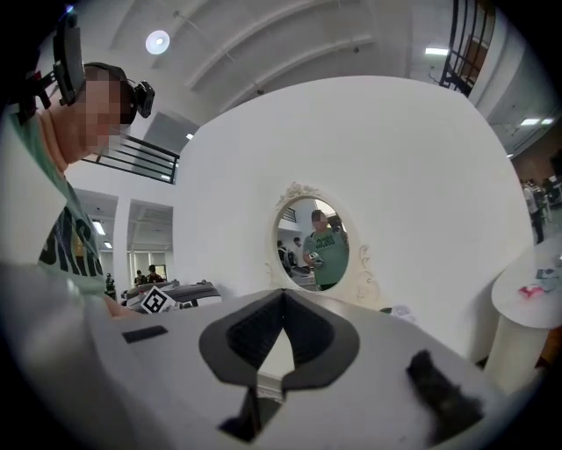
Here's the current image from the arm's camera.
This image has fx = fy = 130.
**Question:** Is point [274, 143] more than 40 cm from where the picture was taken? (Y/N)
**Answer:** Y.

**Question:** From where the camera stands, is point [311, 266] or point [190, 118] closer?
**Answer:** In the comparison between point [311, 266] and point [190, 118], the closer to the camera is point [311, 266].

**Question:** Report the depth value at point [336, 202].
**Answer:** In this image, the depth of point [336, 202] is roughly 69.4 cm.

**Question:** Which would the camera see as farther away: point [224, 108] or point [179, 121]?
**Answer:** Of the two, point [224, 108] and point [179, 121], the farther is point [224, 108].

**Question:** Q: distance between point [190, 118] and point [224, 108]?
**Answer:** Point [190, 118] and point [224, 108] sit about 152.7 cm from each other.

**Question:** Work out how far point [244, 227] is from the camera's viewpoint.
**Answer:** From the lens, point [244, 227] is about 100.1 cm away.

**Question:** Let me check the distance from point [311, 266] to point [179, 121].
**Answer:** The distance from point [311, 266] to point [179, 121] is 493.2 cm.

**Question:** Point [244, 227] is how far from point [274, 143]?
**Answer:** Point [274, 143] and point [244, 227] are 70.6 cm apart.

